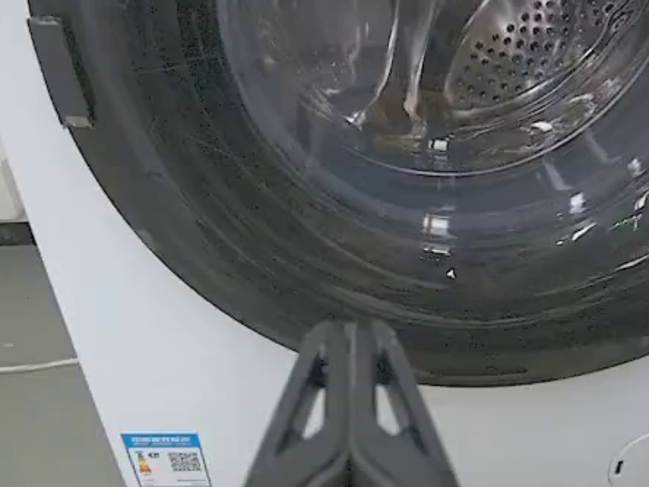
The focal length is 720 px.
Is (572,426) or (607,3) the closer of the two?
(607,3)

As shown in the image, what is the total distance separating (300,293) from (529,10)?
0.758 feet

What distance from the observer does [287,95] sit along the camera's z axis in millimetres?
475

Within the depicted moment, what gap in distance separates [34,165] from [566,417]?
44.0cm

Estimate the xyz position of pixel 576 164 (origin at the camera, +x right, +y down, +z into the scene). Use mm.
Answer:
(171, -53, 484)

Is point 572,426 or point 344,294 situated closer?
point 344,294

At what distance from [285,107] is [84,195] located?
0.146 m

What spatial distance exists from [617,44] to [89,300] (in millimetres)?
406

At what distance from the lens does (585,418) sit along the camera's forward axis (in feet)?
1.860

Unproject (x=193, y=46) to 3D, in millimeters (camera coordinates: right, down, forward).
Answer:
(-77, -115, 435)

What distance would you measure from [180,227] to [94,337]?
151 mm

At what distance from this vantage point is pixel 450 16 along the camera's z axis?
45.5 centimetres

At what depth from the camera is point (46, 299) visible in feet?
3.474

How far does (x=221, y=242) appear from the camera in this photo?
1.528 feet

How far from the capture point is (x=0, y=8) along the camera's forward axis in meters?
0.425

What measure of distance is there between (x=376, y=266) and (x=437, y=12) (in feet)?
0.542

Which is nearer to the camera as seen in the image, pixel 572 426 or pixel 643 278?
pixel 643 278

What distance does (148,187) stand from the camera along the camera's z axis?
0.451 metres

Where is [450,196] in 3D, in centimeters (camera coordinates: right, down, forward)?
(8.9, -3.2, 50.8)

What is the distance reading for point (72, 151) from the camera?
1.542 ft

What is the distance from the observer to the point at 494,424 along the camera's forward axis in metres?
0.578
